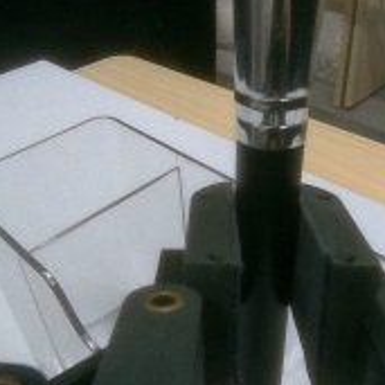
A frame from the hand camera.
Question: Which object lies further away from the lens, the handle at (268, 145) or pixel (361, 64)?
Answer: Pixel (361, 64), by depth.

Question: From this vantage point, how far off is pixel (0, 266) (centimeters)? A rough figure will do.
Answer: Pixel (0, 266) sits about 16 centimeters away.

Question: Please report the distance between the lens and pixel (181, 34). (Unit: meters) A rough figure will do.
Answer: The camera is 1.27 meters from pixel (181, 34).

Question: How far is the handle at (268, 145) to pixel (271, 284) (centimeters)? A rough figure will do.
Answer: Roughly 3 centimeters in a straight line.

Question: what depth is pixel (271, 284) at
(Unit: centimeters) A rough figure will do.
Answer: 9 centimeters, roughly.

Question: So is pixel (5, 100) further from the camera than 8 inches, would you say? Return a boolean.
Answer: True

